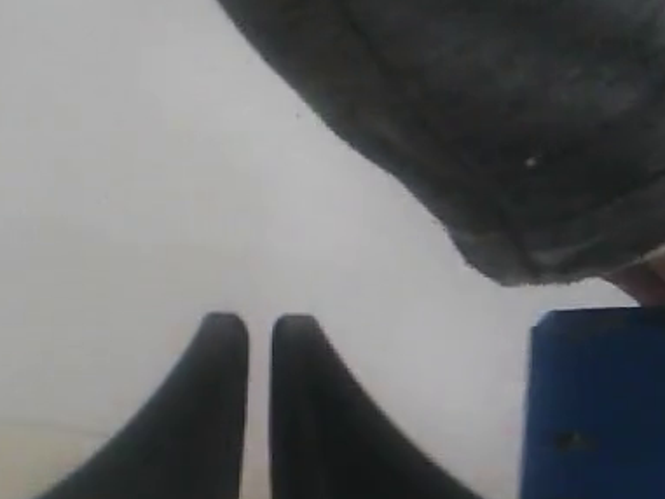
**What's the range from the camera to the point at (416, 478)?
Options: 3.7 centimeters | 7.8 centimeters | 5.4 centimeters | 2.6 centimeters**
7.8 centimeters

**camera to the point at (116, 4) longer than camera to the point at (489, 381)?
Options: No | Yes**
No

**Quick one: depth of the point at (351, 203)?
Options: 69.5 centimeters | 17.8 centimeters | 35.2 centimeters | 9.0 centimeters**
69.5 centimeters

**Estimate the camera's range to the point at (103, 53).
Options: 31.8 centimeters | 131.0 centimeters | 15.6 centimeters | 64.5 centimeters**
64.5 centimeters

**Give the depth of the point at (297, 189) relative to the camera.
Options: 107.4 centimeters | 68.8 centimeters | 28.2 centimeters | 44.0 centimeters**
68.8 centimeters

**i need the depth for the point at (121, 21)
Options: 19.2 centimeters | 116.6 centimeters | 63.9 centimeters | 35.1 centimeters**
63.9 centimeters

